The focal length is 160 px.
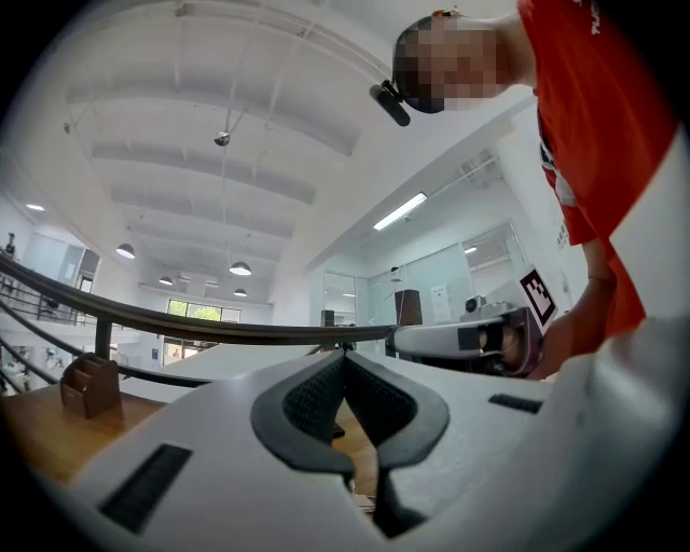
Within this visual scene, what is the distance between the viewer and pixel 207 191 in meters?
2.720

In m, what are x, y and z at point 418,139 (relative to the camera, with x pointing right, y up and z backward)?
(0.728, 1.304, -1.227)

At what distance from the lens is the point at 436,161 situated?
1.105 meters

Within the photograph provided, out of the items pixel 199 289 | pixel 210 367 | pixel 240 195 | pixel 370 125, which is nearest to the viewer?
pixel 210 367

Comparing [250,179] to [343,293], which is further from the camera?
[343,293]

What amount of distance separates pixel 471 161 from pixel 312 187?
3.065 metres

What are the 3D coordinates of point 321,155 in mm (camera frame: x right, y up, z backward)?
(-387, 2095, -2498)

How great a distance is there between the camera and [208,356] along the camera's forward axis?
4.839 ft

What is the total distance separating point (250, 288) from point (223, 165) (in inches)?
207.45

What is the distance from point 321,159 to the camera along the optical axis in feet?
8.398

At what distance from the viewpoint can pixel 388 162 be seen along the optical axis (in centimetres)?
156.9

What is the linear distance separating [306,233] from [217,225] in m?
2.604

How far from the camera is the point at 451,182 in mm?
2381

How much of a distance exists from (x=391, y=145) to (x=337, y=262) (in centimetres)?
300.7

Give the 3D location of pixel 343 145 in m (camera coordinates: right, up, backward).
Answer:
(-0.005, 2.086, -2.225)

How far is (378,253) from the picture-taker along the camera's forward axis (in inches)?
167.18

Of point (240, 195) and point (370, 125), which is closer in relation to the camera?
point (370, 125)

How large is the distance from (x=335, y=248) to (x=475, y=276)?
4.176m

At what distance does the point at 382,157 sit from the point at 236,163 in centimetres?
264.4

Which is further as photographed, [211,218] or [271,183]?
[211,218]

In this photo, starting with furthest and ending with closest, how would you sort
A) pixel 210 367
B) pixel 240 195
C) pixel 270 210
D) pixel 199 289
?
1. pixel 199 289
2. pixel 270 210
3. pixel 240 195
4. pixel 210 367

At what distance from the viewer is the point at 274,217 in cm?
390.5

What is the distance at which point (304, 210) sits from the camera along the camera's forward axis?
150.95 inches
